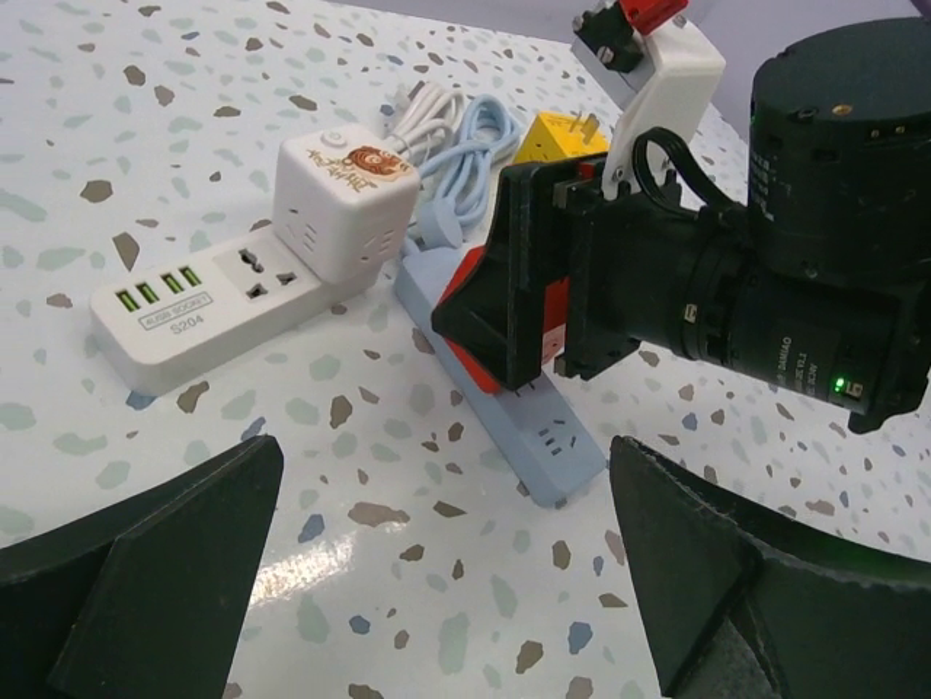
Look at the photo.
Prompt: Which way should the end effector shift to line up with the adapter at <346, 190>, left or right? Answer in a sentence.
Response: To bring the tool in line with the adapter at <346, 190>, nudge it left.

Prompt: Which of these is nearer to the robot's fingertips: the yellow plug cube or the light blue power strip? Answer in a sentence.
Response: Comparing the yellow plug cube with the light blue power strip, the fingertips are nearer to the light blue power strip.

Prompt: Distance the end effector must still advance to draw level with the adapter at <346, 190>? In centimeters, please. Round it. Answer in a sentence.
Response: The gripper's remaining advance to be level with the adapter at <346, 190> is 16 centimetres.

